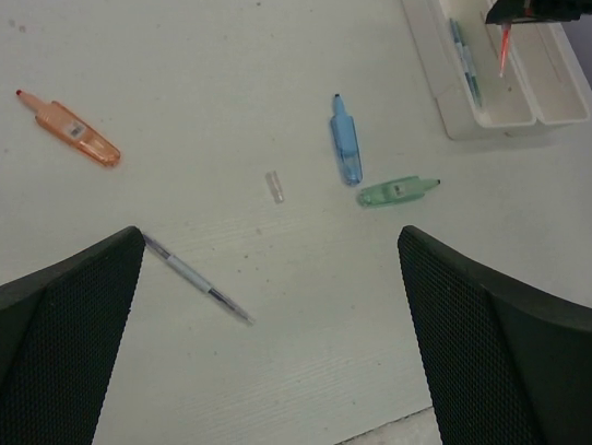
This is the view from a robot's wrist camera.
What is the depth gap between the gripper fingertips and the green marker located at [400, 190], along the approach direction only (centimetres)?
about 23.9 cm

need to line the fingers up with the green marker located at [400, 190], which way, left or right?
right

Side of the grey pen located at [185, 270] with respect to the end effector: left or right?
left

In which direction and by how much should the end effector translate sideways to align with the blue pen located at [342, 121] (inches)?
right 2.8 in

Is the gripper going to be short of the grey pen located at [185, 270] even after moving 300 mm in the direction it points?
no

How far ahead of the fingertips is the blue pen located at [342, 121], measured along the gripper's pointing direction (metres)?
about 0.302 m

